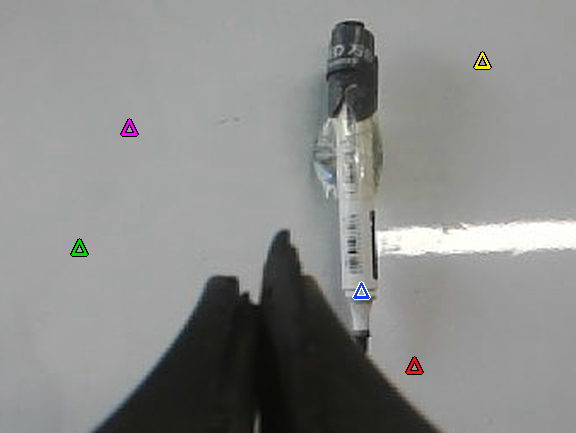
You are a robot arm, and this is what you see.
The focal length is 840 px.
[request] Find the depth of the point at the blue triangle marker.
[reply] around 34.5 cm
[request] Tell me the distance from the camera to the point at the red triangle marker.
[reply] around 36.2 cm
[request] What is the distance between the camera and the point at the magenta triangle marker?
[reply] around 37.0 cm
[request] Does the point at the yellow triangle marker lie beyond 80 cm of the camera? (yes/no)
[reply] no
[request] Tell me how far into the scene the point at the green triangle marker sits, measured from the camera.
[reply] around 36.4 cm
